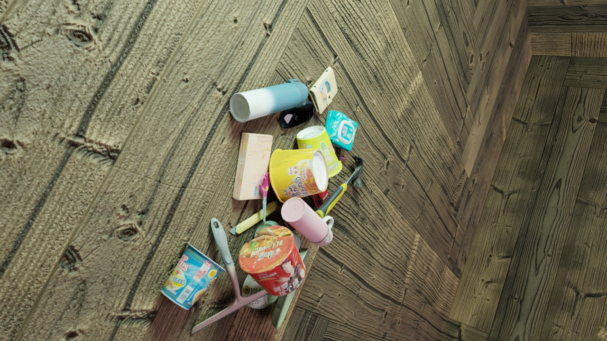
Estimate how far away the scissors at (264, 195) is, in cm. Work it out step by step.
Edge pixels: (267, 172), (263, 221)
Real size across the view ~ 12.0 cm
Size in pixels = sqrt((267 - 263)**2 + (221 - 172)**2) = 49 px
Focal length ~ 440 px
Distance from the camera = focal length * real size / size in pixels = 440 * 12.0 / 49 = 107.8 cm
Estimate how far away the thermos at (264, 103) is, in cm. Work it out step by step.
Edge pixels: (229, 109), (308, 89)
Real size across the view ~ 18.9 cm
Size in pixels = sqrt((308 - 229)**2 + (109 - 89)**2) = 81 px
Distance from the camera = focal length * real size / size in pixels = 440 * 18.9 / 81 = 102.7 cm
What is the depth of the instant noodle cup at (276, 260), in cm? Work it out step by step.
Edge pixels: (252, 239), (299, 286)
Real size across the view ~ 15.2 cm
Size in pixels = sqrt((299 - 252)**2 + (286 - 239)**2) = 66 px
Distance from the camera = focal length * real size / size in pixels = 440 * 15.2 / 66 = 101.3 cm
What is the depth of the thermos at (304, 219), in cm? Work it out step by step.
Edge pixels: (282, 206), (333, 236)
Real size across the view ~ 15.2 cm
Size in pixels = sqrt((333 - 282)**2 + (236 - 206)**2) = 59 px
Distance from the camera = focal length * real size / size in pixels = 440 * 15.2 / 59 = 113.4 cm
